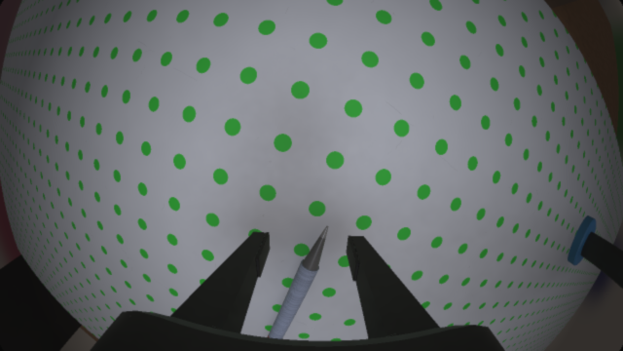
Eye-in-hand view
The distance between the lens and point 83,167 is 5.2 inches.
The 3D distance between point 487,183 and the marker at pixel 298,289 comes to 6.5 inches.
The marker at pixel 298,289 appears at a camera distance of 5.5 inches.
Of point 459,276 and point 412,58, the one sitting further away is point 459,276.
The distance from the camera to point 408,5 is 4.2 inches.
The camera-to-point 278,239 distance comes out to 5.7 inches.
